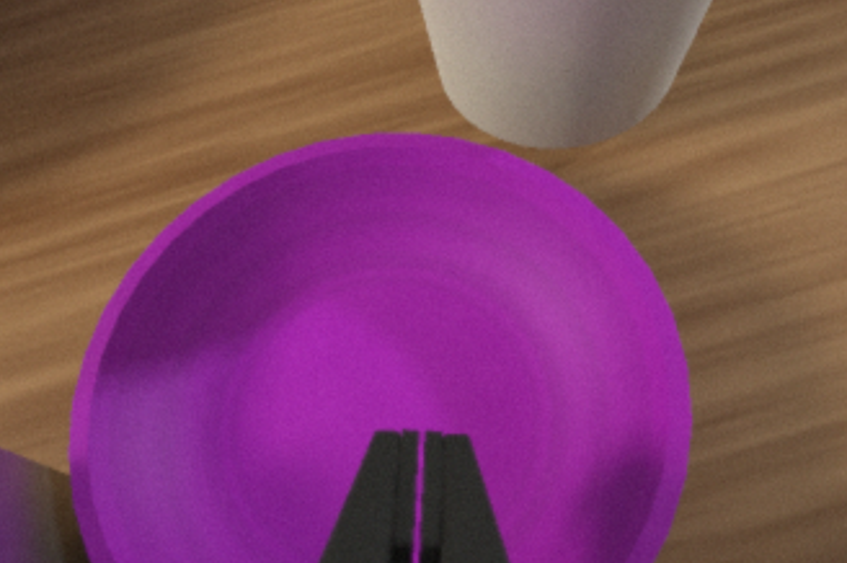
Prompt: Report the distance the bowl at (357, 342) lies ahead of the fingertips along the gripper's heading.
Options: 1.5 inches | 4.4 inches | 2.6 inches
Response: 1.5 inches

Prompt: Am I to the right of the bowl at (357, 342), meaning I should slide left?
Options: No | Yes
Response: Yes

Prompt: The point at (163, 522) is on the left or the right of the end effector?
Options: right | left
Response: left

